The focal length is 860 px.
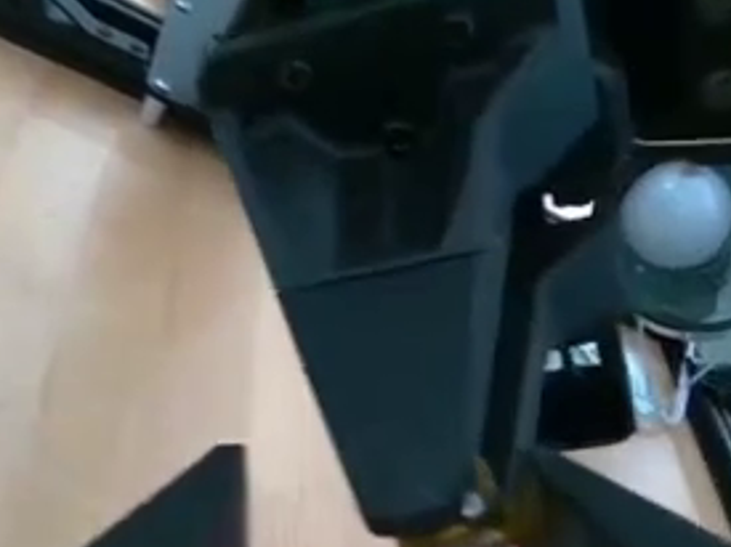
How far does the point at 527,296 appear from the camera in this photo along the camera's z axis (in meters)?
0.140

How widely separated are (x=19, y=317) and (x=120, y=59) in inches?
8.06

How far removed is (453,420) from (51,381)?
27.6 cm

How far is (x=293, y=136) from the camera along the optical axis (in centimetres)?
13.6

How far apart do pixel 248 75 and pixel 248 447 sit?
10.61 inches

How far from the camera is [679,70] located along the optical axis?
174mm

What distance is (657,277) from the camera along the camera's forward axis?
0.488 meters

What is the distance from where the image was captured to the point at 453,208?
0.126 metres

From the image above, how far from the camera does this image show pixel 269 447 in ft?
1.271

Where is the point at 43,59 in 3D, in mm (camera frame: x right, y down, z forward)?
(-187, -124, 499)

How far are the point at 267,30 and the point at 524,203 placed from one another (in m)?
0.050

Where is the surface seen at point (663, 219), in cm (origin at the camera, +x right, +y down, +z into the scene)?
(15.7, -2.8, 47.3)

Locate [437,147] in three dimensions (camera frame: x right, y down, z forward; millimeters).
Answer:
(11, -19, 132)

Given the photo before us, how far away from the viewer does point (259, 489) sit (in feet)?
1.206

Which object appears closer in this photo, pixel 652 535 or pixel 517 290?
pixel 652 535

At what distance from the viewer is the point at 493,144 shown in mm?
131

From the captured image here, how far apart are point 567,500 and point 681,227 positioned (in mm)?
414

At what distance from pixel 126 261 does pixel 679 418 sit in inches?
15.34

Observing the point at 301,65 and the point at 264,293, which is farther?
the point at 264,293

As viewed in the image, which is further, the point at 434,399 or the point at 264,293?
the point at 264,293

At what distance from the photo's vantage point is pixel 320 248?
12.4 centimetres

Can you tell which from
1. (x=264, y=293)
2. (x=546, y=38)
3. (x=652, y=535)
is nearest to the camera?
(x=652, y=535)

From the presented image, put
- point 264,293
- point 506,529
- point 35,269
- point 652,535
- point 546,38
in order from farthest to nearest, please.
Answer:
point 264,293, point 35,269, point 546,38, point 506,529, point 652,535
